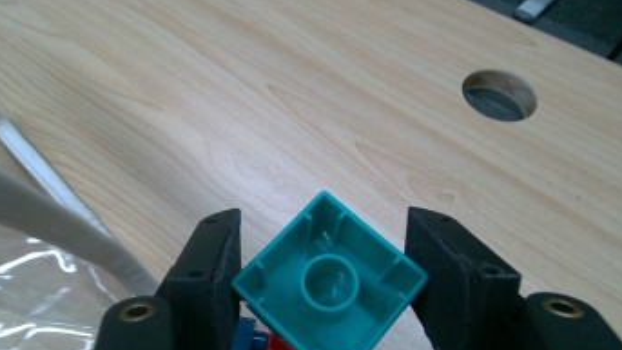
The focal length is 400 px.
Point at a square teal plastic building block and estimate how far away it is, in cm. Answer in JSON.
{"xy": [329, 285], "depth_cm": 9.0}
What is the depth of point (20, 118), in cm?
25.4
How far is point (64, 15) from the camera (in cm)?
30.8
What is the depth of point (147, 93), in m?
0.265
